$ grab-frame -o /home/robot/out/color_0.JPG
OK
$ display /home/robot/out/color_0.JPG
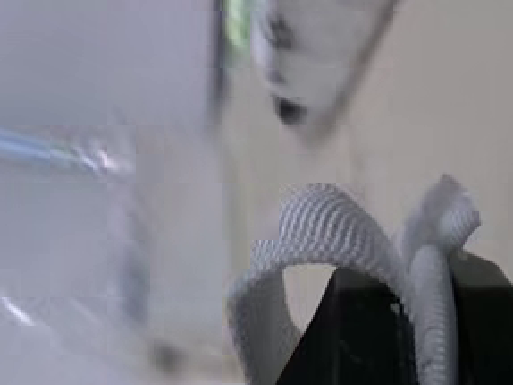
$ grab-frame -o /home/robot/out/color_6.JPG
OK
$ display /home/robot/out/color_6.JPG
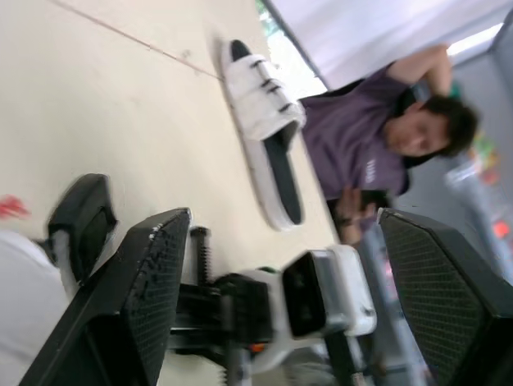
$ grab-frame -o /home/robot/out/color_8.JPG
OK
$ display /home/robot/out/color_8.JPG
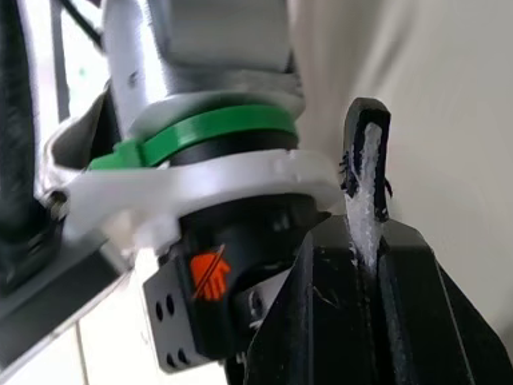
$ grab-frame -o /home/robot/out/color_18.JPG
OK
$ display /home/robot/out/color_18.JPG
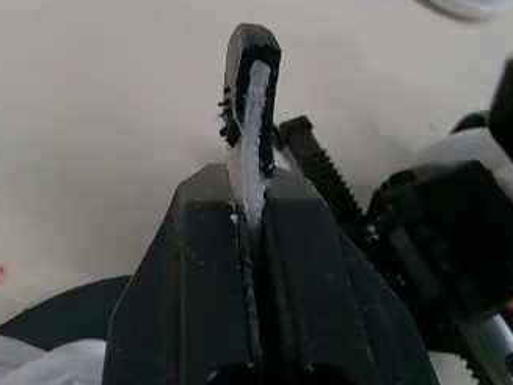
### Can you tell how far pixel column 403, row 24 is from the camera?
32.2 cm

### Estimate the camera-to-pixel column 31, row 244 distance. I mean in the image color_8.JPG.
11.6 cm

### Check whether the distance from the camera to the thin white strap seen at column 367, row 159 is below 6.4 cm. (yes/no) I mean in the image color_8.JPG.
No

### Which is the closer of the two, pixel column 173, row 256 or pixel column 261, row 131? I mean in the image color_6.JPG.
Pixel column 173, row 256

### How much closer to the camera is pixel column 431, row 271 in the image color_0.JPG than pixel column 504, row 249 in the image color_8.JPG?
4.8 cm

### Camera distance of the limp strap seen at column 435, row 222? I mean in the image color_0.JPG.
8.5 cm

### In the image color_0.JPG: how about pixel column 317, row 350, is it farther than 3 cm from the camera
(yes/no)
Yes

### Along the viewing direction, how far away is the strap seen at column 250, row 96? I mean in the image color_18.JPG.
8.4 cm

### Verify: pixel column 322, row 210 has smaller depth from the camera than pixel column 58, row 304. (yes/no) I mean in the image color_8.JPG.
No

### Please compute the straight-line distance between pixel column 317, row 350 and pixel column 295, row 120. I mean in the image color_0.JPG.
40.4 cm

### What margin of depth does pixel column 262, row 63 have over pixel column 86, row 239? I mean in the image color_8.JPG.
3.2 cm

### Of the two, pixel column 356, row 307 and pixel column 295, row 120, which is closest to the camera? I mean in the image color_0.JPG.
Pixel column 356, row 307

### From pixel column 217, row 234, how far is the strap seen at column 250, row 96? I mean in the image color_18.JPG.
2.2 cm

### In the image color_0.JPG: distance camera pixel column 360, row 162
44.1 cm

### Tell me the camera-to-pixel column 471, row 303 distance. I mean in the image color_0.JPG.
7.0 cm

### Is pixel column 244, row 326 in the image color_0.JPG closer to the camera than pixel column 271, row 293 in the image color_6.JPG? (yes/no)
Yes

